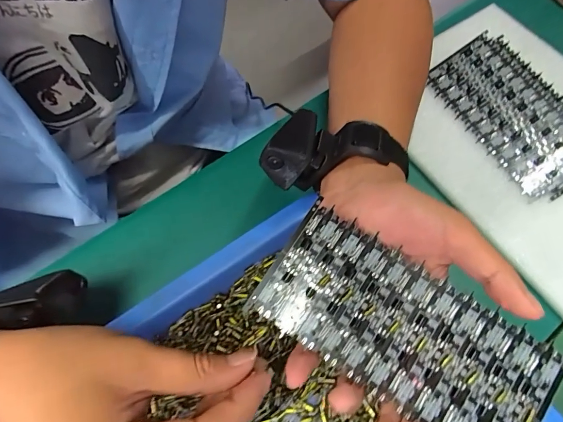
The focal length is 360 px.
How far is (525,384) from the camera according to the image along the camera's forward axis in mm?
176

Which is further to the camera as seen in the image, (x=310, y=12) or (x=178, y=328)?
(x=310, y=12)

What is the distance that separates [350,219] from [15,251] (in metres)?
0.383

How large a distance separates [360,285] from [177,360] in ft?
0.352

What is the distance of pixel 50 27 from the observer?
253 millimetres

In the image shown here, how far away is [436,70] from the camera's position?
0.356m

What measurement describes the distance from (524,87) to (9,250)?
0.547 meters

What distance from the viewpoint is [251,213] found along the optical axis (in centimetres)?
32.9

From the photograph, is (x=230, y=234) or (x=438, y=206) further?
(x=230, y=234)

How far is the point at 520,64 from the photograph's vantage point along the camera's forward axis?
0.334m

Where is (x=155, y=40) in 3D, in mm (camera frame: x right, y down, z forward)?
(-87, -120, 274)

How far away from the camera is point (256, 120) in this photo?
0.493 m

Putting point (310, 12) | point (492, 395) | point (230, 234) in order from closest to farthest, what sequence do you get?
point (492, 395) < point (230, 234) < point (310, 12)

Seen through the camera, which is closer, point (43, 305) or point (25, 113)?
point (43, 305)

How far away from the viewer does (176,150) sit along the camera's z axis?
0.448 metres

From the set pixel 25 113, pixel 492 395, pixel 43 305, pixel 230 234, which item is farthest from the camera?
pixel 230 234

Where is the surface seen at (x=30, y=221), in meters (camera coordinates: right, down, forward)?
(-0.270, 0.012, 0.432)

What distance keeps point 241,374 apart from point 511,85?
341 mm

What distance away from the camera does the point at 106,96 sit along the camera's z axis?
1.003ft

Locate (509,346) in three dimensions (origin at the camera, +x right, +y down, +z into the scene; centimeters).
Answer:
(12.5, 7.4, 18.2)

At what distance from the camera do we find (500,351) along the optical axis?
0.182 m

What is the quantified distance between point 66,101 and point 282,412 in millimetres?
284

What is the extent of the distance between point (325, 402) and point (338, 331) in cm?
8.8
